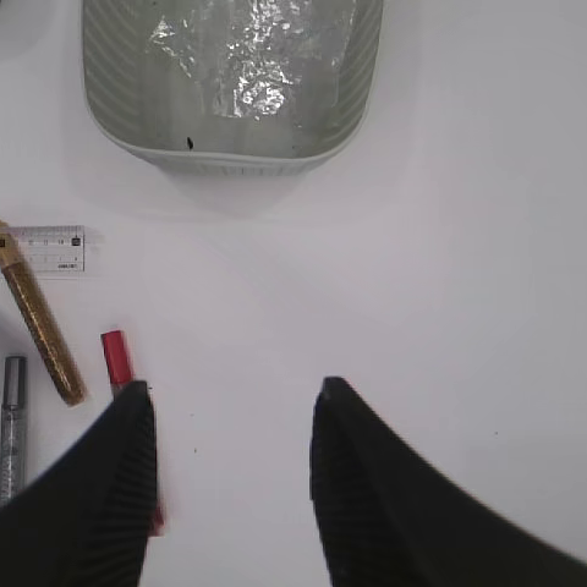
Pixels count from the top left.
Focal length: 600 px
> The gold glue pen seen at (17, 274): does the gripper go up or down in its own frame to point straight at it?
Down.
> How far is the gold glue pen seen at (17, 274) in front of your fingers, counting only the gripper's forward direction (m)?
0.253 meters.
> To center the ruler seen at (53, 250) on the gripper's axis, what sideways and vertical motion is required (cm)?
11.2 centimeters left and 7.9 centimeters down.
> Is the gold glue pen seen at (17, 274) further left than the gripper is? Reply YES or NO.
YES.
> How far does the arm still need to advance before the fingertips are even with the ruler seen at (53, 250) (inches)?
10.6 inches.
